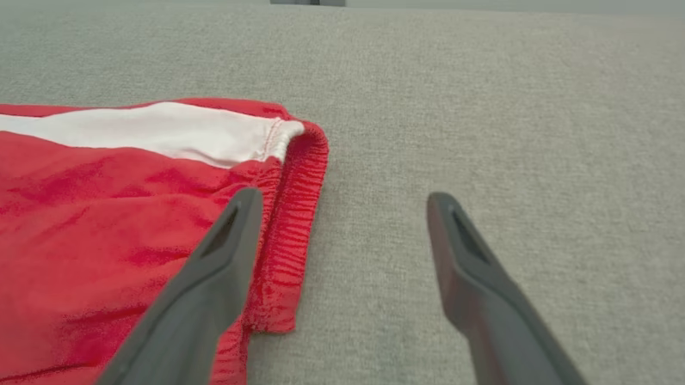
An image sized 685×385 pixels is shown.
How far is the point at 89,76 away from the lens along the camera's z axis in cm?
28.3

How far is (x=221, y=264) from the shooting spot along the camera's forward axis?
8.1 cm

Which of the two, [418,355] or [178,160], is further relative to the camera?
[178,160]

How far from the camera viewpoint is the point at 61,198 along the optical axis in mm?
194

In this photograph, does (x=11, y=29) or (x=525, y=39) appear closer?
(x=525, y=39)

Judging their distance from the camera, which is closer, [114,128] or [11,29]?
[114,128]

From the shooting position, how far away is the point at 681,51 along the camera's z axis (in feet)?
0.945

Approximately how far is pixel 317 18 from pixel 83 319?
0.277m

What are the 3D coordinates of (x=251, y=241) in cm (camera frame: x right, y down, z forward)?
(-2.0, 1.1, 9.3)

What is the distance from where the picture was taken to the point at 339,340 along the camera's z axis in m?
0.164

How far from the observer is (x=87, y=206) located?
0.181 m

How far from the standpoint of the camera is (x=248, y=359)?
0.530ft

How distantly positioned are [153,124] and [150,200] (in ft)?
0.166

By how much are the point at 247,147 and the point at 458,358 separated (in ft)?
0.410

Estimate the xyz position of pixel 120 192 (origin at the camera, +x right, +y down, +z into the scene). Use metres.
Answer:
(-0.100, 0.000, 0.191)

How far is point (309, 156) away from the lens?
19.6 centimetres

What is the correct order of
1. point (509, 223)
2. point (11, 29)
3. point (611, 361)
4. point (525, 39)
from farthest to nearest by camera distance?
point (11, 29), point (525, 39), point (509, 223), point (611, 361)

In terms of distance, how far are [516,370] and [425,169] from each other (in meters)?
0.155

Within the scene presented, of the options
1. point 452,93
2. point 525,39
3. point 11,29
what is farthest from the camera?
point 11,29

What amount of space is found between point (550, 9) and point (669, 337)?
0.573 m

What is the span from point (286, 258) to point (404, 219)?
5.8 centimetres

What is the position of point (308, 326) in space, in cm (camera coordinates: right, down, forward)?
(-1.3, 5.3, 16.8)

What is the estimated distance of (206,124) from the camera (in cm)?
20.5
